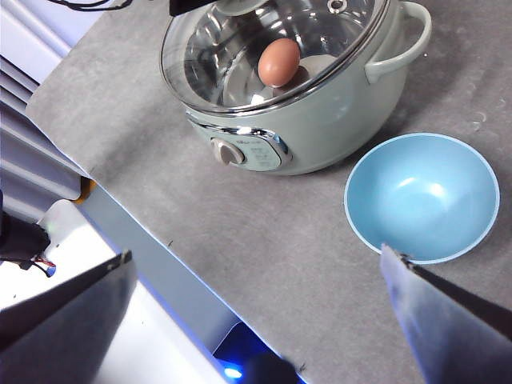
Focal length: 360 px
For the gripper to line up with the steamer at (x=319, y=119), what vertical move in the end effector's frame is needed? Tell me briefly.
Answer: Just 0.6 inches up.
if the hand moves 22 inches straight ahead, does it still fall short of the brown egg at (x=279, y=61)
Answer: no
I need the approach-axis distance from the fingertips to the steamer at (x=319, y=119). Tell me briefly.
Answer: It's 8.1 inches.
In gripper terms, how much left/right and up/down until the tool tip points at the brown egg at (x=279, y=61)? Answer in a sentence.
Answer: The move is 0.8 inches to the right and 2.4 inches up.
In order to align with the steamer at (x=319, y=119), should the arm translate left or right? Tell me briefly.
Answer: Right for the steamer at (x=319, y=119).
